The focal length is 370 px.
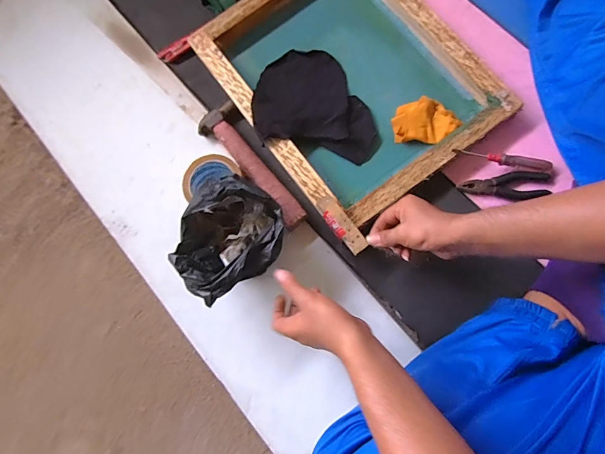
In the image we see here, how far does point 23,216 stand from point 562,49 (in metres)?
0.966

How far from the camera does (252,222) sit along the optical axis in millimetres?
580

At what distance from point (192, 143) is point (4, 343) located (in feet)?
1.523

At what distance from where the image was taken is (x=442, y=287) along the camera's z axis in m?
0.577

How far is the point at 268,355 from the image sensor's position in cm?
60.9

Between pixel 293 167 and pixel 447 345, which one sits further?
pixel 293 167

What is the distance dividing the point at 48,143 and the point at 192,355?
47.1cm

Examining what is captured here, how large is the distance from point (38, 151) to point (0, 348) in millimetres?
354

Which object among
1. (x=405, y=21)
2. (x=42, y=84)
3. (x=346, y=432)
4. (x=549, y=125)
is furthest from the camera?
(x=42, y=84)

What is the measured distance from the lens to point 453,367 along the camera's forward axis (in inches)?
19.10

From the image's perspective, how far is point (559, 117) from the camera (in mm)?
555

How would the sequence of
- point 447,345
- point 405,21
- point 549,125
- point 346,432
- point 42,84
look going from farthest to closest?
point 42,84 > point 405,21 > point 549,125 > point 447,345 > point 346,432

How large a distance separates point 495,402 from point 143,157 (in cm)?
68.2

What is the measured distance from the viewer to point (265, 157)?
641mm

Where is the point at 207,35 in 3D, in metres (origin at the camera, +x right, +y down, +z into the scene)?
(-0.168, -0.345, 0.686)

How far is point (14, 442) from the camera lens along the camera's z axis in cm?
64.0

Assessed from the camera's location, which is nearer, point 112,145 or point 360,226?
point 360,226

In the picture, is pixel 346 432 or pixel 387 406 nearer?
pixel 387 406

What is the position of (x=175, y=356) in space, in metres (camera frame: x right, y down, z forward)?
(-0.210, 0.218, 0.641)

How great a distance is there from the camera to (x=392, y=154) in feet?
2.076

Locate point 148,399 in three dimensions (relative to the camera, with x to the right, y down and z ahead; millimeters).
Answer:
(-251, 284, 634)

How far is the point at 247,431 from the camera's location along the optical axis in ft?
1.962

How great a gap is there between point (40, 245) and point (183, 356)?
0.330 metres
